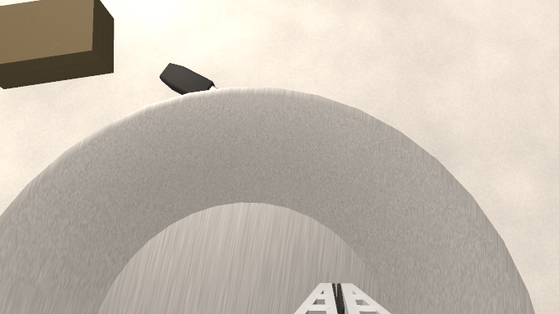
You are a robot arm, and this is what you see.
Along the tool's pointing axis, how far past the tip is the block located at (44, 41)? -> 4.4 centimeters
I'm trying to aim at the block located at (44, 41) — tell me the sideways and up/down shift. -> 11.5 centimeters to the left; 8.8 centimeters up
